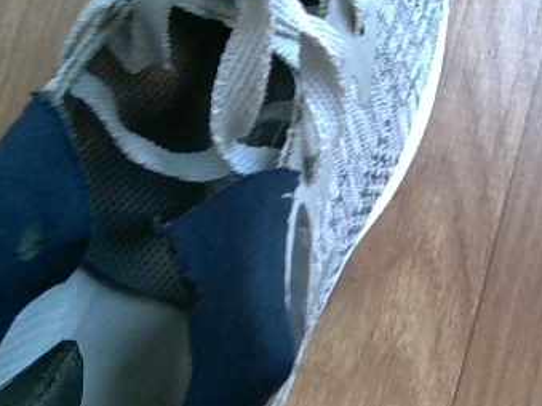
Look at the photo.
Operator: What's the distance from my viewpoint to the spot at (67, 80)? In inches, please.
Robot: 4.2
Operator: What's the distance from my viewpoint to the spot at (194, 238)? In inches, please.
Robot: 3.6
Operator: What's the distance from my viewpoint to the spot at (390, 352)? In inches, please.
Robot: 8.0
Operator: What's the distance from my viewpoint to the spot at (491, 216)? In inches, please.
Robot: 8.3
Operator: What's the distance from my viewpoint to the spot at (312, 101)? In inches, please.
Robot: 4.1
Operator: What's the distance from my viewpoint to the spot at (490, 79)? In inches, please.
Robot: 8.5
